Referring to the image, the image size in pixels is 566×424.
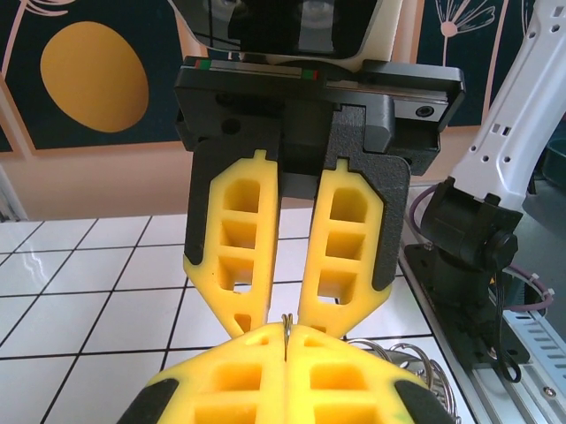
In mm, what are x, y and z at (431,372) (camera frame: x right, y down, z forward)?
(148, 157, 343)

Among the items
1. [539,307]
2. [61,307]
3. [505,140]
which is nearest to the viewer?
[505,140]

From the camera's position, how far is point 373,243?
0.345ft

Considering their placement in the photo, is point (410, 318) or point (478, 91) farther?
point (478, 91)

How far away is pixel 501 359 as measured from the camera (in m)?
0.343

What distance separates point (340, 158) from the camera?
0.355 ft

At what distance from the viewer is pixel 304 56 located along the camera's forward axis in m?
0.110

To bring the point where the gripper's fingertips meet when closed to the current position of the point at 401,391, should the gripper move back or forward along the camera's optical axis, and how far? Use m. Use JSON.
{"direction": "back", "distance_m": 0.033}

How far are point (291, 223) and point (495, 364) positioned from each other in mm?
348

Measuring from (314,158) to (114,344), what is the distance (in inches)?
14.69

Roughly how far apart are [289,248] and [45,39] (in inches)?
20.48

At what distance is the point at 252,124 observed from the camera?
11.3 centimetres

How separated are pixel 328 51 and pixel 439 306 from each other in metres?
0.391

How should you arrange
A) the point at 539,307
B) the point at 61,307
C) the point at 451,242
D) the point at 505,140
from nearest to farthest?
the point at 505,140 < the point at 451,242 < the point at 539,307 < the point at 61,307

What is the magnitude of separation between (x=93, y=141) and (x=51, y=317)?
0.347 m

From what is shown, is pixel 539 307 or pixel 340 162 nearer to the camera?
pixel 340 162

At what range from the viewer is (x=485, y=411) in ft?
1.045

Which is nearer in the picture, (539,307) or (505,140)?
(505,140)

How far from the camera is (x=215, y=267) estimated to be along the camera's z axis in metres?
0.105

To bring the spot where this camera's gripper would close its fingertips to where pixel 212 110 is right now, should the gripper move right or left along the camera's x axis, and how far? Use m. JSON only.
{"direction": "left", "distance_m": 0.025}

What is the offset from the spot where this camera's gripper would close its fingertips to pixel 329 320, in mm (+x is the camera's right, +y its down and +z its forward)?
(13, -3, 9)

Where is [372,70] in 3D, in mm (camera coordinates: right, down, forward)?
(30, -48, 116)

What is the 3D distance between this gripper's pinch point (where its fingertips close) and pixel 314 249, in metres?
0.027

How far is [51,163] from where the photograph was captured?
0.670 m

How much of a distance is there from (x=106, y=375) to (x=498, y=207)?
0.429m

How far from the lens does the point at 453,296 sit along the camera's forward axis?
406 mm

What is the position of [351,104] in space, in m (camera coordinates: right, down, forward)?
(0.022, -0.035, 0.111)
